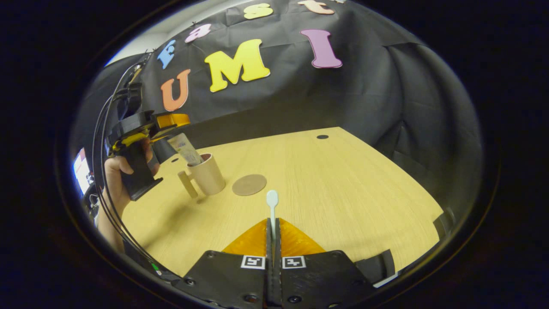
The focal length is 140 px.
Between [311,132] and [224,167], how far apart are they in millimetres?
407

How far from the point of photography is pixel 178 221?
207 millimetres

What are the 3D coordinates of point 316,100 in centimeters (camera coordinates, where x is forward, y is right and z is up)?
(55.3, 18.7, 29.7)

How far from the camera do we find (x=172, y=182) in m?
0.390

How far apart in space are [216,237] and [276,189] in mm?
158

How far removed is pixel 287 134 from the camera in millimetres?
651

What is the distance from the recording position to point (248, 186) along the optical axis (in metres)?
0.303

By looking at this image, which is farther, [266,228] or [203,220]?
[203,220]

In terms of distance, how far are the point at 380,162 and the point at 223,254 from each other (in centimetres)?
37.2

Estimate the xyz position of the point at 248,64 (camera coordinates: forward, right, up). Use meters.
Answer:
(0.513, -0.129, 0.519)

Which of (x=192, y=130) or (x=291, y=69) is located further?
(x=192, y=130)

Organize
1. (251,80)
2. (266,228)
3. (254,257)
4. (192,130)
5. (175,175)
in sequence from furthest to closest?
(192,130) → (251,80) → (175,175) → (266,228) → (254,257)

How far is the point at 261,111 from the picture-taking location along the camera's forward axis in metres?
0.619

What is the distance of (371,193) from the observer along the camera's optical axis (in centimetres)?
19.5

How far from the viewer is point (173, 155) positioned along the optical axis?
0.798 m

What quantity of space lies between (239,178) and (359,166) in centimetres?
30.2

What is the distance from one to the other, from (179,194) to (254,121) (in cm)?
49.9

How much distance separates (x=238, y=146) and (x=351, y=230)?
1.923 feet

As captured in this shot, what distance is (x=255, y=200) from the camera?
25.2 cm

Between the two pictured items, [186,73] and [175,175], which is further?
[186,73]

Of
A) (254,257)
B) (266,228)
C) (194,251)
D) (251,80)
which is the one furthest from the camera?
(251,80)

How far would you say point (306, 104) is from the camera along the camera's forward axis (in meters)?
0.570

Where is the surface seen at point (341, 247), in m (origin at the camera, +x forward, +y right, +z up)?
(0.124, 0.083, -0.127)
